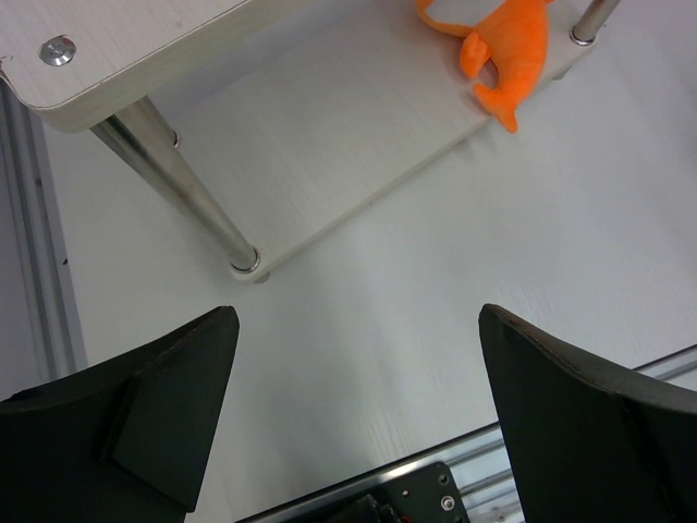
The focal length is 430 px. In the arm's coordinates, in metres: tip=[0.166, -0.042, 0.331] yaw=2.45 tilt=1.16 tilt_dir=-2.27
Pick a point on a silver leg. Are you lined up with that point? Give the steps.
Silver leg: at (136, 133)
Where the gripper would land if lowered straight down: (357, 365)
Offset right in the picture ~ -0.094 m
Offset up in the picture ~ 0.081 m
Picture right, in the arm's axes = (cos(yaw), sin(yaw)) = (cos(2.45), sin(2.45)) = (-0.770, 0.638)
Picture up, in the arm's axes = (-sin(yaw), cos(yaw)) = (-0.638, -0.770)
Move = offset right * picture right + offset up * picture up = -0.094 * (-0.770, 0.638) + 0.081 * (-0.638, -0.770) = (0.021, -0.122) m
Target = tip + move = (0.166, -0.042) + (0.021, -0.122) = (0.187, -0.164) m
Length of the move = sqrt(0.021**2 + (-0.122)**2) = 0.124 m
Lined up (within 0.02 m)? 0.124 >= 0.02, so no
